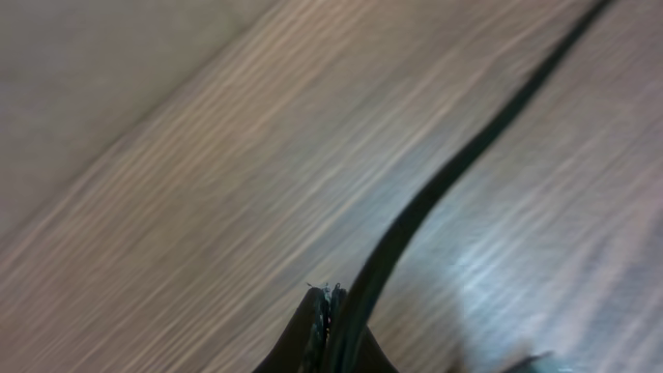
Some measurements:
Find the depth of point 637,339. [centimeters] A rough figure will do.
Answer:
approx. 14cm
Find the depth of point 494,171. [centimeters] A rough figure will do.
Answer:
approx. 18cm
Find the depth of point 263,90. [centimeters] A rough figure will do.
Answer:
approx. 23cm
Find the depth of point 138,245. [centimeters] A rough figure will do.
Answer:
approx. 22cm
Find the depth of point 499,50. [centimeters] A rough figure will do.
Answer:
approx. 20cm
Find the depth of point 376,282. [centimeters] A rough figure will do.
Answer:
approx. 17cm
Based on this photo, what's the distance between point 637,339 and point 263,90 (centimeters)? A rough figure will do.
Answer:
approx. 24cm
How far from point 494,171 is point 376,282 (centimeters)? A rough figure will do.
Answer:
approx. 9cm
